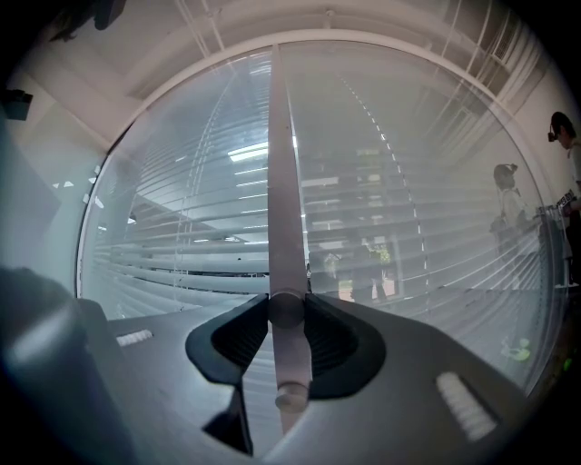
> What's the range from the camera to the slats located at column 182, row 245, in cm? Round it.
The depth is 18 centimeters.
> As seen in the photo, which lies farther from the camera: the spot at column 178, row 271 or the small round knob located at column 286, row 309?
the spot at column 178, row 271
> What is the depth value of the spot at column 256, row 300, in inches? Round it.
Its depth is about 4 inches.
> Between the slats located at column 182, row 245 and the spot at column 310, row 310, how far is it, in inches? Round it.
Around 8 inches, point to point.
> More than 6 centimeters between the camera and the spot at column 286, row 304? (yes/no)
Yes.
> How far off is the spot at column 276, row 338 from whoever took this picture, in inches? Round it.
Maybe 4 inches.
